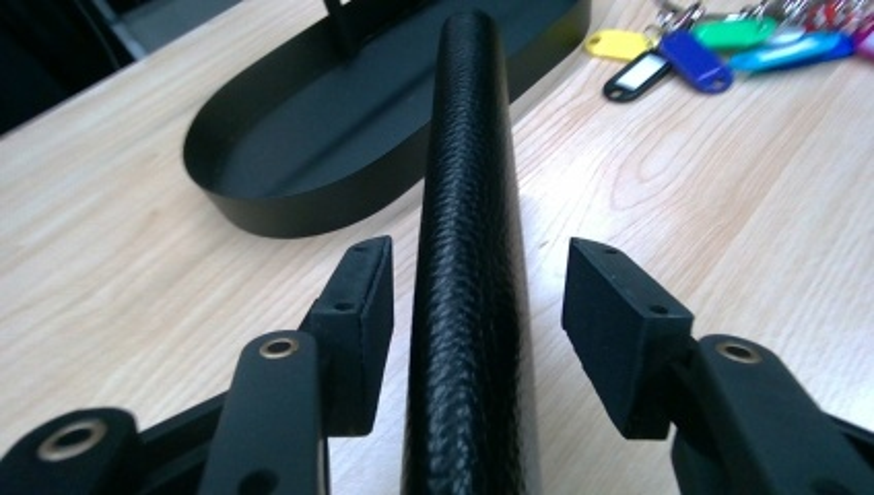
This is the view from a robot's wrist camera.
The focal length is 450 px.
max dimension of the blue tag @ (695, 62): 0.05 metres
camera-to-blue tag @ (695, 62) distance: 0.24 metres
